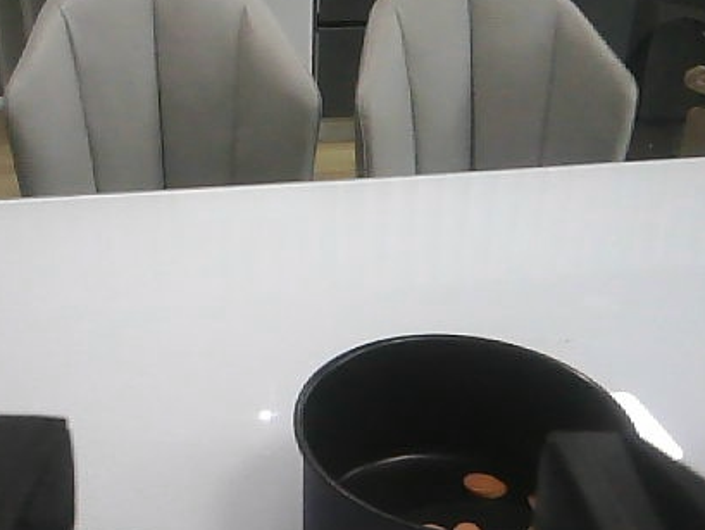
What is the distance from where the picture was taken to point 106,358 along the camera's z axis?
2.045 feet

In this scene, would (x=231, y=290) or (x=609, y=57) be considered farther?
(x=609, y=57)

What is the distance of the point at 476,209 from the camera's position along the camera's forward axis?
915 mm

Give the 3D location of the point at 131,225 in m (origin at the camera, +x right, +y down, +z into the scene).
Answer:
(-0.224, -0.040, 0.847)

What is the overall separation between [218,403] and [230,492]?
94mm

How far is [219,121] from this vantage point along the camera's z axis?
137.9cm

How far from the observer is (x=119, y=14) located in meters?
1.33

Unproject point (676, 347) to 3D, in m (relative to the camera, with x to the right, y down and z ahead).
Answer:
(0.250, 0.064, 0.670)

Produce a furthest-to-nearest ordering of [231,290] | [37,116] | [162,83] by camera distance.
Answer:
1. [162,83]
2. [37,116]
3. [231,290]

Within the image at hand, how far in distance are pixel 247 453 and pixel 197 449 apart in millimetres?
32

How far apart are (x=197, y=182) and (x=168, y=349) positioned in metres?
0.81

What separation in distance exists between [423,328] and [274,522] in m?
0.25

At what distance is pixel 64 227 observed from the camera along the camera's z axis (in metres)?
0.84

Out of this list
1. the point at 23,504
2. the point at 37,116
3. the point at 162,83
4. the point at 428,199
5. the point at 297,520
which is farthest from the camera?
the point at 162,83

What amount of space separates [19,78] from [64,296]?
644mm

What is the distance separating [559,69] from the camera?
1.46 meters

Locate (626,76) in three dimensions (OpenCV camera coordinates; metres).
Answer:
(0.446, -0.306, 1.419)

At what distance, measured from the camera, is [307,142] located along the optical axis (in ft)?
4.40

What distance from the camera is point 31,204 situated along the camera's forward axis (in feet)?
2.90

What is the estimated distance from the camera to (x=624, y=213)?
0.92 metres

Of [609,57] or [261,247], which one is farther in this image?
[609,57]

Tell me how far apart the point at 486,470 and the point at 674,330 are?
26.2cm

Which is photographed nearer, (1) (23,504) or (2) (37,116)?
(1) (23,504)
